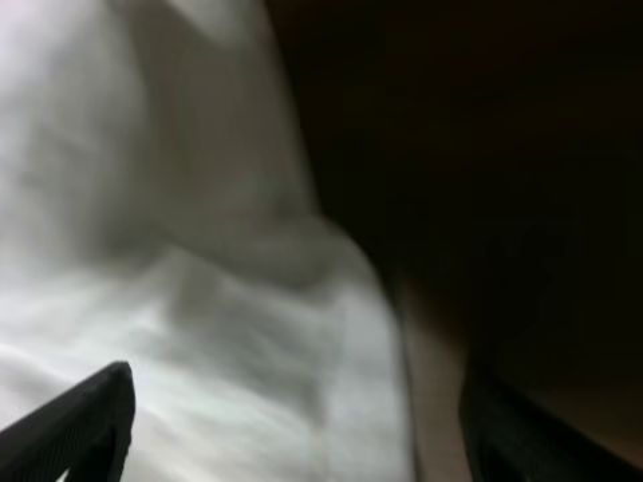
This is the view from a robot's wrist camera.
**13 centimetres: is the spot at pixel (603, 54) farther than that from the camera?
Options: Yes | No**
No

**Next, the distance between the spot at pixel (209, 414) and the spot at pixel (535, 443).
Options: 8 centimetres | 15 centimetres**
8 centimetres

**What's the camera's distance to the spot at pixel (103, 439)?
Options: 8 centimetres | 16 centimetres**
8 centimetres

